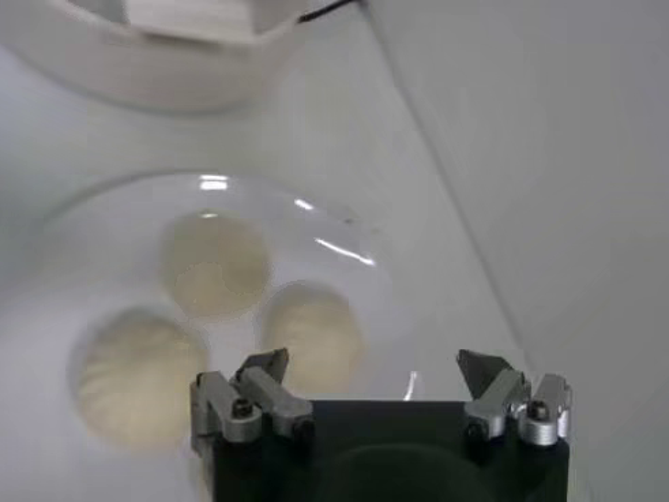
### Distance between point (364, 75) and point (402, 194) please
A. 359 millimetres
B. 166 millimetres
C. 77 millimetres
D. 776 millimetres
B

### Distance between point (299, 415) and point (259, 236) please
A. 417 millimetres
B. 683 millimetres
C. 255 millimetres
C

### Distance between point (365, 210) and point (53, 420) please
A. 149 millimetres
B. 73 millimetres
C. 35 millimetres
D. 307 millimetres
D

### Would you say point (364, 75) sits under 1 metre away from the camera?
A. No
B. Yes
B

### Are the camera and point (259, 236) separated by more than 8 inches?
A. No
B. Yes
B

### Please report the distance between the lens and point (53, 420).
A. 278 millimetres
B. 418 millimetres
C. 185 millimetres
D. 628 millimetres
A

